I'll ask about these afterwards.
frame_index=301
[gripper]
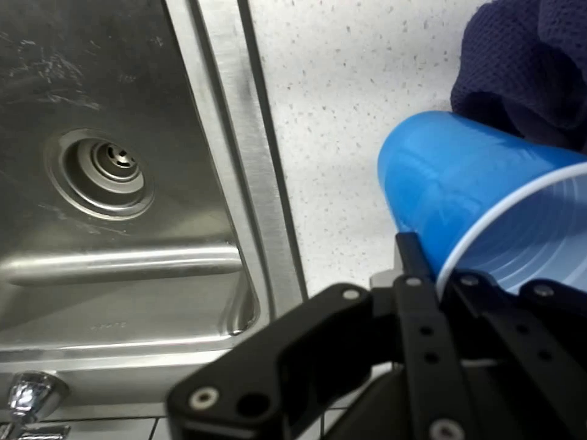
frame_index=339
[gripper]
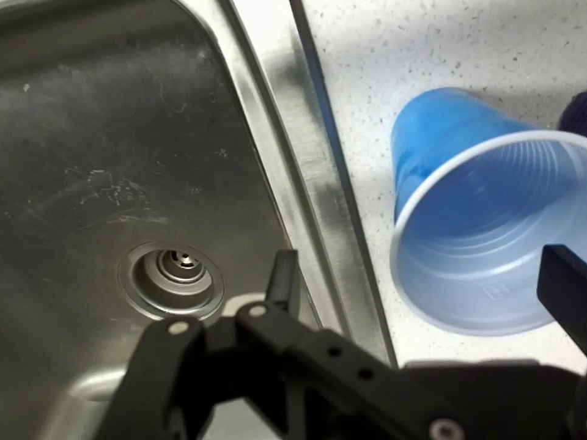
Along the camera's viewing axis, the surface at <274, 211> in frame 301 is thirty-six centimetres out.
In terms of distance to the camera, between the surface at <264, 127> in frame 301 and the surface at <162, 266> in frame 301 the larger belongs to the surface at <162, 266> in frame 301.
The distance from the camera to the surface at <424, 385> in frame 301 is eight centimetres.
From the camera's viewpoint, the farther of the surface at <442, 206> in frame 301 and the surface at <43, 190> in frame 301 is the surface at <43, 190> in frame 301.
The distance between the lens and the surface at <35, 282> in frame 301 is fifty-eight centimetres.
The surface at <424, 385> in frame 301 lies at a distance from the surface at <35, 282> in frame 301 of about sixty centimetres.
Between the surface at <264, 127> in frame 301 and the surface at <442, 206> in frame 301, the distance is nineteen centimetres.
